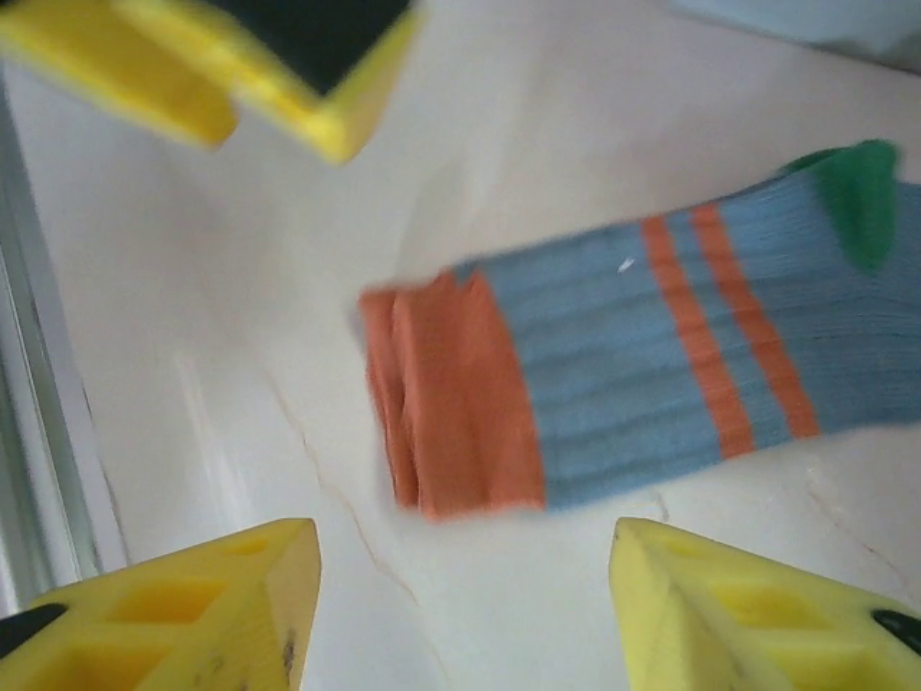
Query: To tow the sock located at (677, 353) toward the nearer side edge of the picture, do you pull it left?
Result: No.
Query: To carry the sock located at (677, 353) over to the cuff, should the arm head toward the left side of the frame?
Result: Yes.
